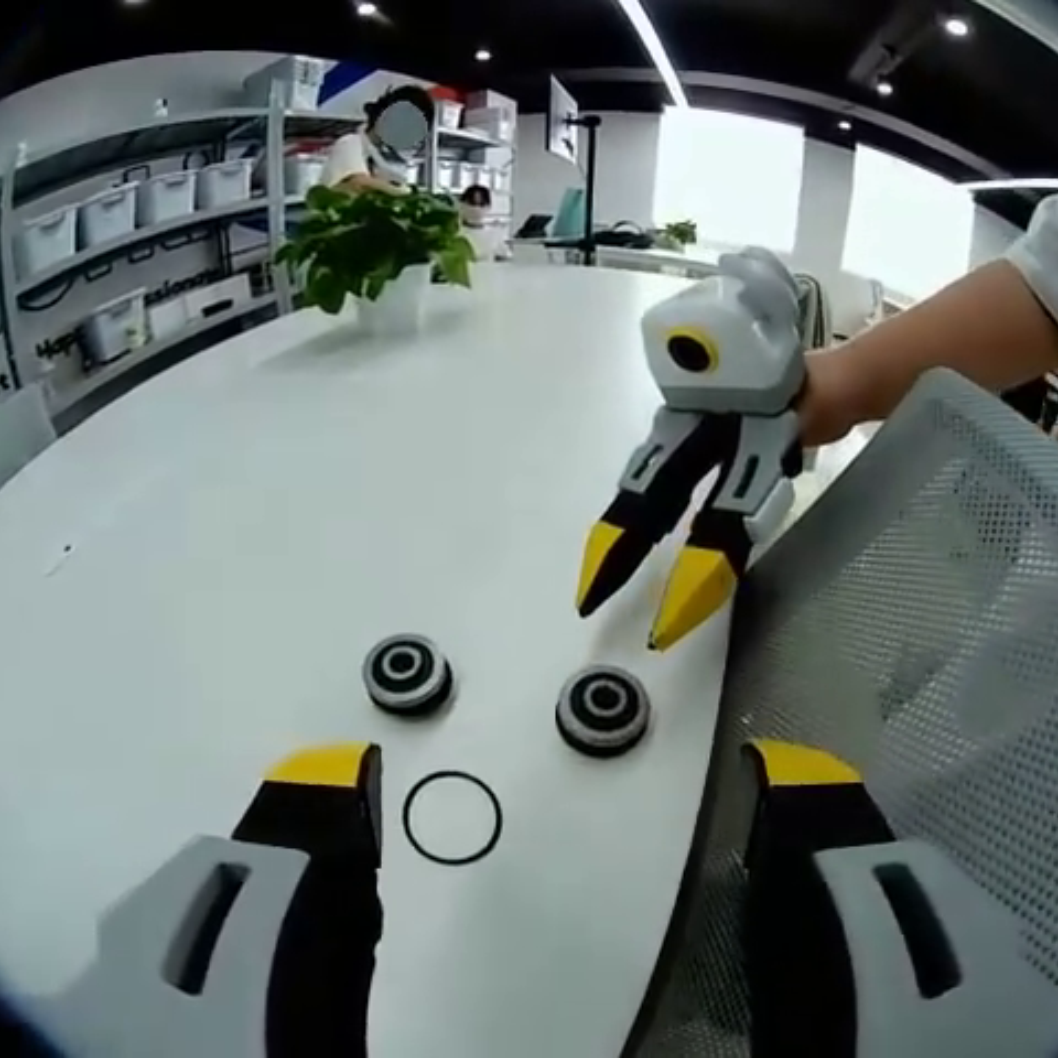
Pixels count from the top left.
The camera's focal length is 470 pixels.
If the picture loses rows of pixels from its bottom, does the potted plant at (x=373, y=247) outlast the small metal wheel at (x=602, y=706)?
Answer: Yes
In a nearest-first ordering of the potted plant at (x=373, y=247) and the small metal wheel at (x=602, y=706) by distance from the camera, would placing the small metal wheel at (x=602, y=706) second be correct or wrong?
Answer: Wrong
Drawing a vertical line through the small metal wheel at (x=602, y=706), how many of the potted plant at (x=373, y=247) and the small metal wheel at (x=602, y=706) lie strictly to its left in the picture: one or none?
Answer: One
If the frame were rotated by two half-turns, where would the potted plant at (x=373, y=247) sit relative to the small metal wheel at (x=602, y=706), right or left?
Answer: Left
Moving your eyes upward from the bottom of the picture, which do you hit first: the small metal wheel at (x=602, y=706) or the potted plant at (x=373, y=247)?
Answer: The small metal wheel
